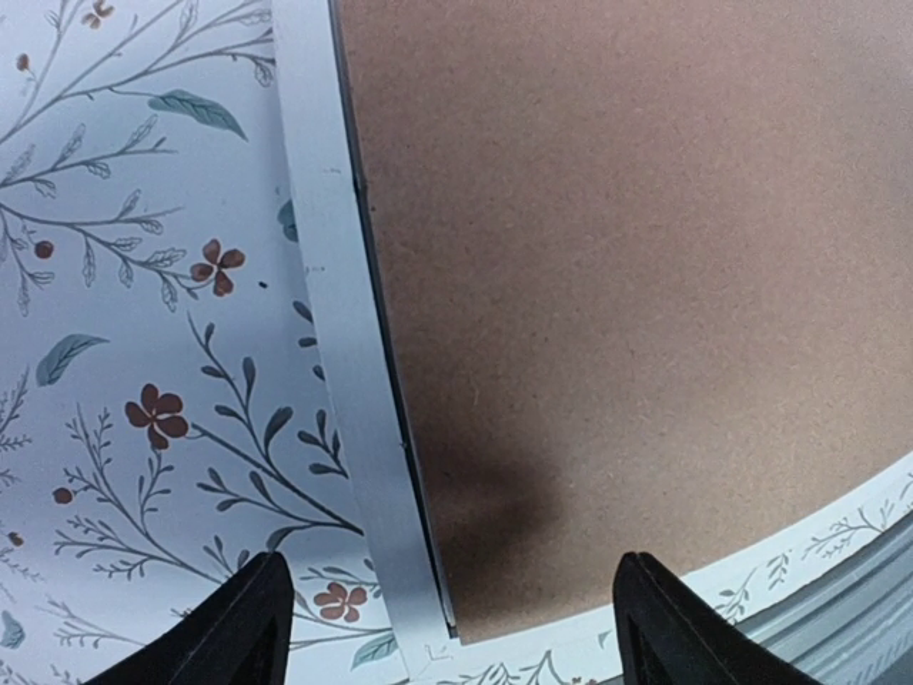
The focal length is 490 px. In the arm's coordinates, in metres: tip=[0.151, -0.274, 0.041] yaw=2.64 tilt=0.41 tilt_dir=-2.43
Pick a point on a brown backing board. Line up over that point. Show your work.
Brown backing board: at (642, 213)
Spot straight below the gripper: (439, 532)
Error right in the picture ≈ 0.053 m
Error up in the picture ≈ 0.082 m
Picture right, in the arm's axes = (cos(yaw), sin(yaw)) = (cos(2.64), sin(2.64)) = (-0.877, 0.481)
Picture up, in the arm's axes = (-sin(yaw), cos(yaw)) = (-0.481, -0.877)
Move = error right · picture right + error up · picture up = 0.053 · (-0.877, 0.481) + 0.082 · (-0.481, -0.877) = (-0.086, -0.046) m
New position = tip + move = (0.151, -0.274) + (-0.086, -0.046) = (0.065, -0.320) m
Length of the move = √((-0.086)² + (-0.046)²) = 0.098 m
Lined up already (within 0.02 m)? 0.098 ≥ 0.02, so no
